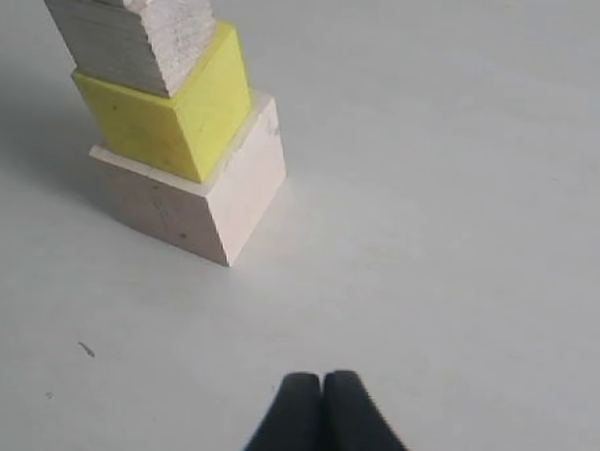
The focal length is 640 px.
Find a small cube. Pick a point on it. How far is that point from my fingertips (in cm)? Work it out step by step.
Where the fingertips would meet: at (321, 421), depth ≈ 12.0 cm
Small cube: at (180, 134), depth ≈ 31.9 cm
Forward = object depth - fingertip depth = 31.9 - 12.0 = 19.9 cm
Right of the fingertips ≈ -6.7 cm
Down from the fingertips ≈ -8.6 cm
Total distance = √(forward² + right² + down²) = √(19.9² + (-6.7)² + (-8.6)²) = 22.7 cm
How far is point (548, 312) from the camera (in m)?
0.386
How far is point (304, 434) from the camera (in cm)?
9.3
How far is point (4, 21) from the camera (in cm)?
55.0
